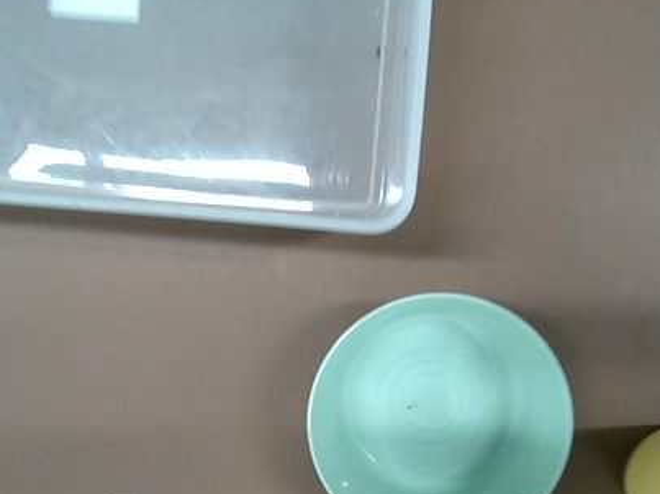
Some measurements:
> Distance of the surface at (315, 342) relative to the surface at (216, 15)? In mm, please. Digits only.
172
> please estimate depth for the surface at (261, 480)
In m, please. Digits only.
0.328
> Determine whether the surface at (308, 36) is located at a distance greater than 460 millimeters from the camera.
no
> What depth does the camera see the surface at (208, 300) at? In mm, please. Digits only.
331
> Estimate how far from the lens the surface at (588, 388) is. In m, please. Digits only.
0.317
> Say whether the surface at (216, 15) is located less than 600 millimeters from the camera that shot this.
yes
